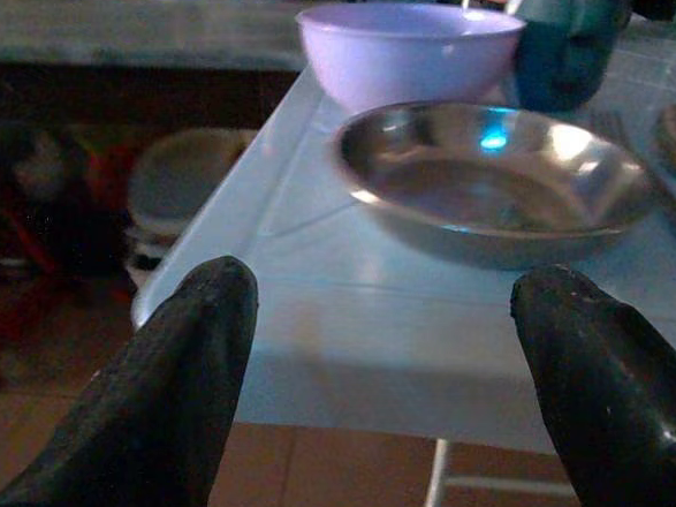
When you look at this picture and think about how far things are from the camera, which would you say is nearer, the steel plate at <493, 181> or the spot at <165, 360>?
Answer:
the spot at <165, 360>
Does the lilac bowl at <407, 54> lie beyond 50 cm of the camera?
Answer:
no
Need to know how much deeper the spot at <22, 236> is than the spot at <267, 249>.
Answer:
77.4 cm
